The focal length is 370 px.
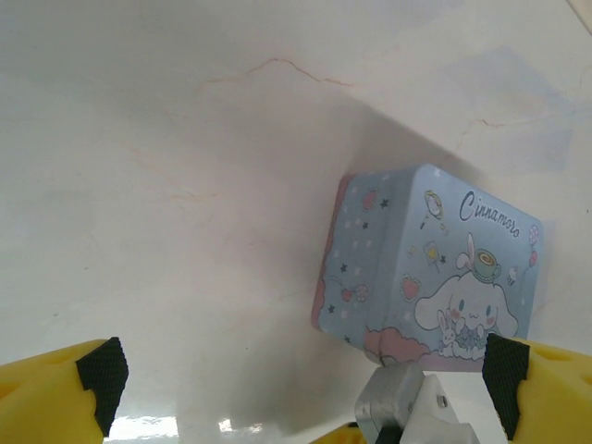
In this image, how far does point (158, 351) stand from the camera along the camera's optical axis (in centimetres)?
21.5

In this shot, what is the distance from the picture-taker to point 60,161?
186 mm

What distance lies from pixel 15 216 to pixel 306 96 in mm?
193

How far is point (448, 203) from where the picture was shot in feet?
0.779

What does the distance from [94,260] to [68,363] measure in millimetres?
134

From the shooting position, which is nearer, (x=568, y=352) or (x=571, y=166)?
(x=568, y=352)

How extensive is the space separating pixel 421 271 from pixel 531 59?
37.8 cm

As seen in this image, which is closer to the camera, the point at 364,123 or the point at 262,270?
the point at 262,270

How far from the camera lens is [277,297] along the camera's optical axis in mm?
257

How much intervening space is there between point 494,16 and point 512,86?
0.263ft

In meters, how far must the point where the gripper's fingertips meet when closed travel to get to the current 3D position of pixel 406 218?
0.146

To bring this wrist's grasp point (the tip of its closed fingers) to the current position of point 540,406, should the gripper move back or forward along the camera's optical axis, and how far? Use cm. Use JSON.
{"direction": "back", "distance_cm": 2.0}

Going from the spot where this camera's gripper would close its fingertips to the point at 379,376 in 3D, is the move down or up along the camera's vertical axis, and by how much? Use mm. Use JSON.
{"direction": "down", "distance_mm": 45}

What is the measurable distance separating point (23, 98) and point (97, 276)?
0.096 m

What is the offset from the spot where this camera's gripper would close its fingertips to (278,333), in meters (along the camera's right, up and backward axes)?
(-0.014, -0.045, -0.166)

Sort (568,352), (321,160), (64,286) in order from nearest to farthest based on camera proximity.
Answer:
(568,352) < (64,286) < (321,160)

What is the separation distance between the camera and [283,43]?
0.834 ft

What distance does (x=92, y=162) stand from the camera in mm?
194

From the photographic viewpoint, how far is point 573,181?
1.683ft

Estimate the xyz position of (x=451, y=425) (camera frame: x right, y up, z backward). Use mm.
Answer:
(68, -89, -157)

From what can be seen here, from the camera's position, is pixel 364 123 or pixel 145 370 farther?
pixel 364 123

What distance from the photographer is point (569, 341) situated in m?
0.520

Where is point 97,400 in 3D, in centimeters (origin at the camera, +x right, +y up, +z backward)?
(-4.6, -4.1, -8.4)

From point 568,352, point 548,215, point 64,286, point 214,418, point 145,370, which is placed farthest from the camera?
point 548,215

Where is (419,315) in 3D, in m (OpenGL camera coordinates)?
(0.077, -0.059, -0.228)

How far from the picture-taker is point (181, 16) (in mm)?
217

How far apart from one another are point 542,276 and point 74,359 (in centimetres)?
54.2
